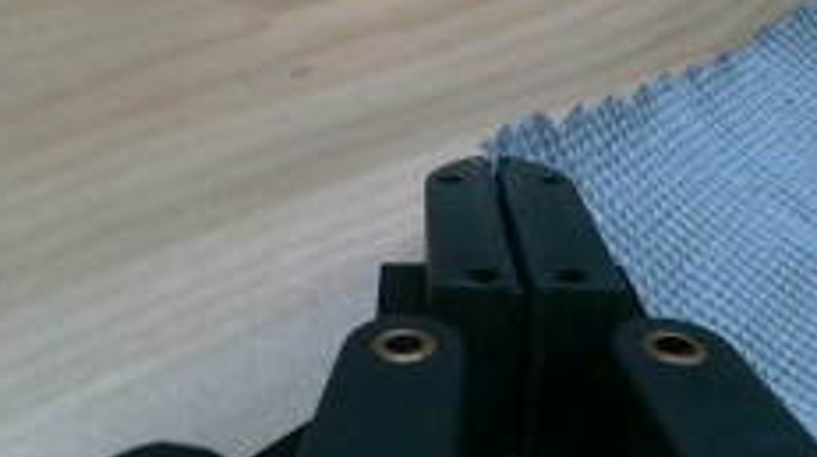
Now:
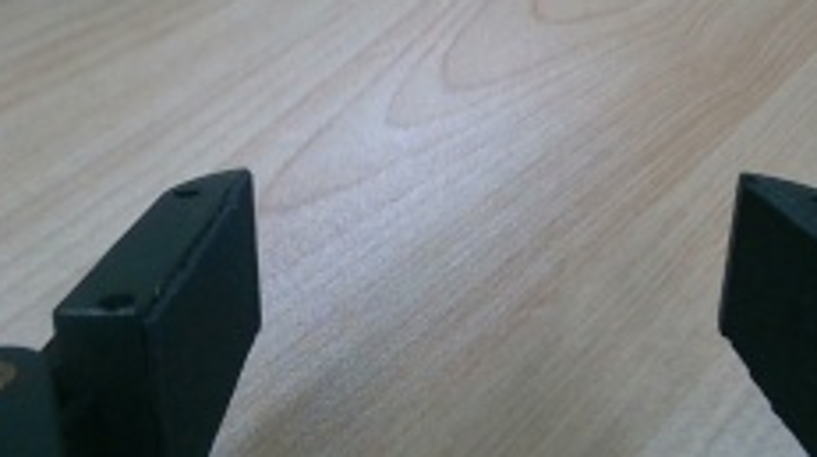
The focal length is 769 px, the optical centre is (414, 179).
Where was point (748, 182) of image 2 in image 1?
on the gripper
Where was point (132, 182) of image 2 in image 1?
hidden
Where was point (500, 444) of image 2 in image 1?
out of view
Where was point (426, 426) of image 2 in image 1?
out of view
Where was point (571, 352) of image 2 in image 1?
out of view
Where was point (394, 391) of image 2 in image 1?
out of view
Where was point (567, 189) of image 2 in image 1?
out of view
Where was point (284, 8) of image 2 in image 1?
hidden
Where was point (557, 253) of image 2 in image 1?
out of view
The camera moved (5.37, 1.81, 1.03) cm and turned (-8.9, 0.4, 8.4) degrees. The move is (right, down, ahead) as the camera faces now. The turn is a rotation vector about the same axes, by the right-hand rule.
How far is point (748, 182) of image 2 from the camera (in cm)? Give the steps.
Match in image 1: it moves with the camera, so can't triangulate
Depth ≈ 9.4 cm
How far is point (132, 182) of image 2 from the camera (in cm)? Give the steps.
Match in image 1: hidden, so can't triangulate
Depth ≈ 13.2 cm
